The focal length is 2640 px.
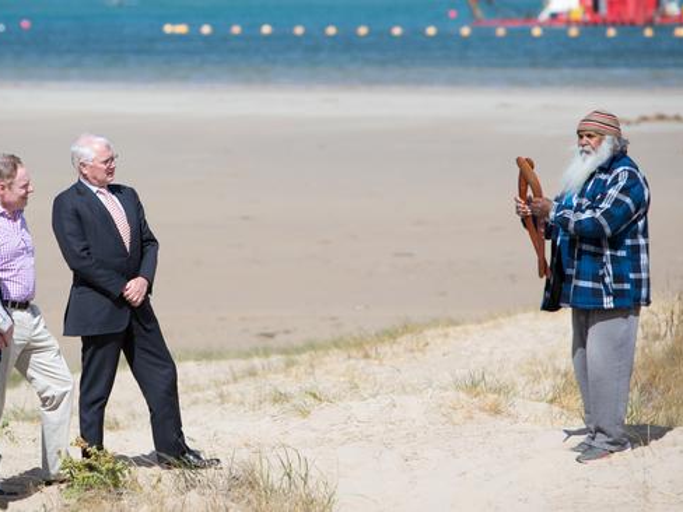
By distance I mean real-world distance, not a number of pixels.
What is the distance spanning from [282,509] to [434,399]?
3768 mm

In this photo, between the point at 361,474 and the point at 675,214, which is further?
the point at 675,214

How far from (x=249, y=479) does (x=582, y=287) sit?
1.79 m

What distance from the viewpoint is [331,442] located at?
14262 mm

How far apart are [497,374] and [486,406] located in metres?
3.58

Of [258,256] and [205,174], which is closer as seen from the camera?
[258,256]

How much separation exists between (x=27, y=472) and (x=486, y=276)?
52.5 feet

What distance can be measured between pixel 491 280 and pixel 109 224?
17.0m

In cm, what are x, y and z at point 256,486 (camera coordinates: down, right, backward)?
(106, -39, -1214)

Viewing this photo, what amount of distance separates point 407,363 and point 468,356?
1.73 ft

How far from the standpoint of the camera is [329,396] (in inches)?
660

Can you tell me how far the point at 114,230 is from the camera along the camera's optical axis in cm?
1258

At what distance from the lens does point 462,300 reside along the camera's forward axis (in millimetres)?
27705

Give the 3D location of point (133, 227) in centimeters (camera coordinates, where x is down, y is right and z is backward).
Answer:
(-14, -100, -1272)

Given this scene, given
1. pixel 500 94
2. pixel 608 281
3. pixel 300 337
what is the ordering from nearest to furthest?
pixel 608 281, pixel 300 337, pixel 500 94

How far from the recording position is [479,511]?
470 inches

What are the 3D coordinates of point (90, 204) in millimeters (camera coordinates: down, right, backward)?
(-242, -1190, -12504)

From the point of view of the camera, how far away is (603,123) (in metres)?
12.2

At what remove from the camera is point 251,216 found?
36.4m

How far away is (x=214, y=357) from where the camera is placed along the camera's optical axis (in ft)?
73.6

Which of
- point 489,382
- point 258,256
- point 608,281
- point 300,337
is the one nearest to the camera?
point 608,281

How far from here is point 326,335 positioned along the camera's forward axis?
82.0ft

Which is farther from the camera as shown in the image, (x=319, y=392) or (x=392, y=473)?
(x=319, y=392)
